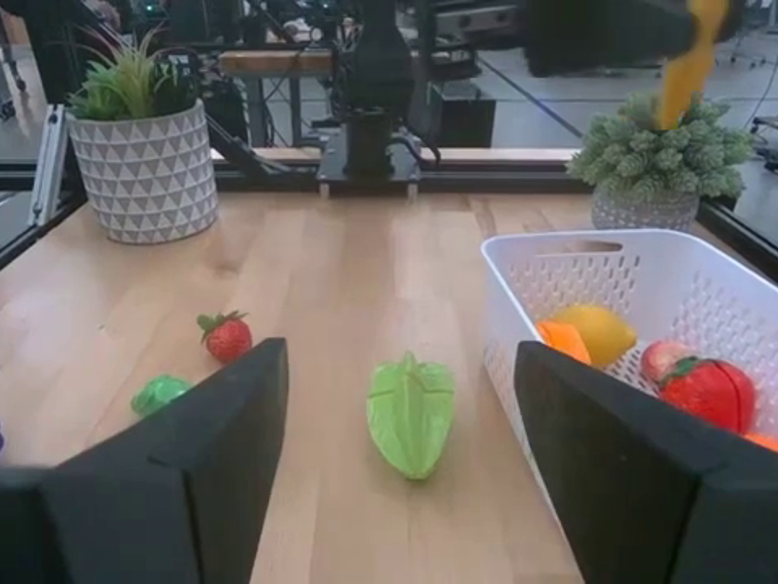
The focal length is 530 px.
Versus the strawberry at (226, 330), is the light green toy vegetable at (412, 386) further right or further left in the image?
A) right
B) left
Answer: A
Consider the red tomato at (707, 388). Is the strawberry at (226, 330) to its right or its left in the image?
A) right
B) left
Answer: B
Is the light green toy vegetable too wide to fit between gripper fingers opened all the way to 8.6 centimetres?
A) No
B) Yes
Answer: A
